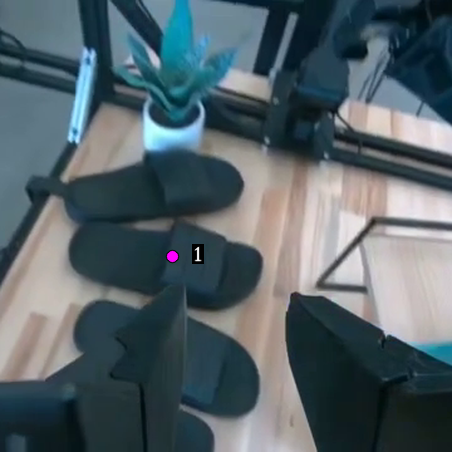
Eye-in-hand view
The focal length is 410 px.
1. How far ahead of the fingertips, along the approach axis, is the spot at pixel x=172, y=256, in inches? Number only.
15.1
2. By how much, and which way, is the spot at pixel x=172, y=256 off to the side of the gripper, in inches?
1.8 to the left
